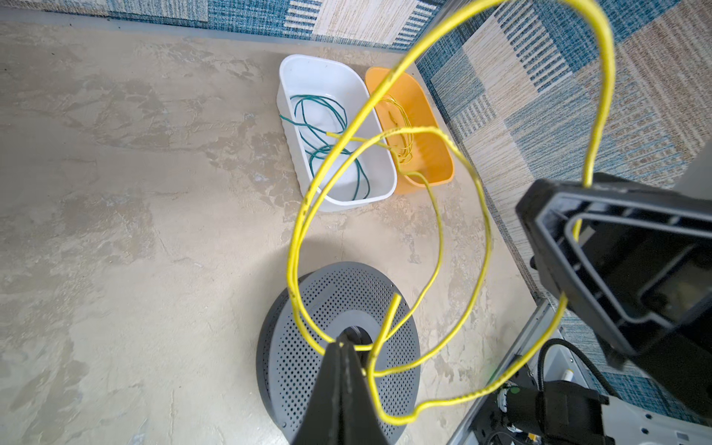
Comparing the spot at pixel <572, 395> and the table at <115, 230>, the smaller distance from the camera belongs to the table at <115, 230>.
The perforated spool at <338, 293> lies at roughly 303 mm from the camera.
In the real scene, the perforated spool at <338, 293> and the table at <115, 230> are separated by 257 mm, point to point.
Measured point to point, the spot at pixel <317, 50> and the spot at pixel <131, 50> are 325 mm apart.
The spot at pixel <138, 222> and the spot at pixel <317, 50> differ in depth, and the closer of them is the spot at pixel <138, 222>.
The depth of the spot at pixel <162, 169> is 317 mm.
